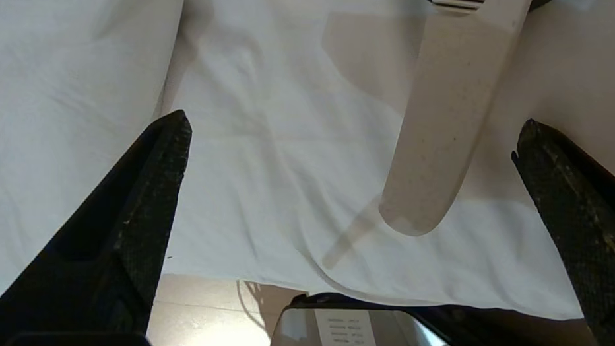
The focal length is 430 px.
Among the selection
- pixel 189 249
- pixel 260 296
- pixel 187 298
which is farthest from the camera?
pixel 187 298

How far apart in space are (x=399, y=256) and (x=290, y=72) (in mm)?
94

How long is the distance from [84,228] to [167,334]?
1.653 metres

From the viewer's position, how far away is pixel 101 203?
0.087 m

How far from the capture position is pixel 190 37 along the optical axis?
225 mm

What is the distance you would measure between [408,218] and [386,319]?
47.4 centimetres

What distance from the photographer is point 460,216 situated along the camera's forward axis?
15.6 cm

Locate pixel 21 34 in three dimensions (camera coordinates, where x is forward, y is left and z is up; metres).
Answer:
(0.187, 0.124, 0.060)

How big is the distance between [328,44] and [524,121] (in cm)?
8.3

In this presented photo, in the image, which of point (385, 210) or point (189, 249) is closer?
point (385, 210)

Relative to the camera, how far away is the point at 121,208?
87 millimetres

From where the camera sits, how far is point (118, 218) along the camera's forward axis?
0.082 m

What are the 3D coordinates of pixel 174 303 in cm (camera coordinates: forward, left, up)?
(150.4, 45.3, -44.3)

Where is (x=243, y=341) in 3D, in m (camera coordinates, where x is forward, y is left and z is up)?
(1.287, 0.188, -0.489)

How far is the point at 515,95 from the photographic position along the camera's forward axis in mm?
127

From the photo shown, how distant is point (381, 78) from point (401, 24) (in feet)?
0.069

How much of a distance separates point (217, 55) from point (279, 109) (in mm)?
49

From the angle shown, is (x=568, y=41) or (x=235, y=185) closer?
(x=568, y=41)

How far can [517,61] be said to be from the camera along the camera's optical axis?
0.123 meters

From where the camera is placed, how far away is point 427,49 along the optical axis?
11.9 cm

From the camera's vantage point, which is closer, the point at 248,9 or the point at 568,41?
the point at 568,41

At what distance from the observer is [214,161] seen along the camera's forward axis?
0.239m

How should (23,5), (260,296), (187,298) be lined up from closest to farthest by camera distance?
(23,5)
(260,296)
(187,298)
